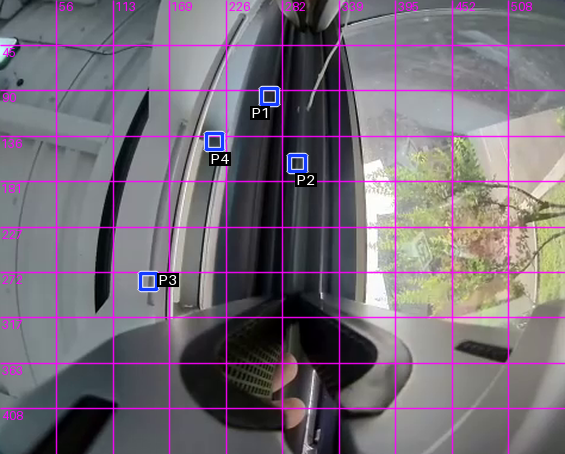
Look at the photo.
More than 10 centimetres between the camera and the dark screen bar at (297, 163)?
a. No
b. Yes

b.

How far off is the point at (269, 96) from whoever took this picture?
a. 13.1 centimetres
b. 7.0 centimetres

a.

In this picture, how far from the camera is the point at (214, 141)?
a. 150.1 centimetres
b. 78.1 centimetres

b.

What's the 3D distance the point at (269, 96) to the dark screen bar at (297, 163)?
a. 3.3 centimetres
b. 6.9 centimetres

b.

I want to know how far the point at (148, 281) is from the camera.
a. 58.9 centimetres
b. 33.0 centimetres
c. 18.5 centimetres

a.

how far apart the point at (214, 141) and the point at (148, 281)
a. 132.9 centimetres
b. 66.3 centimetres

b.

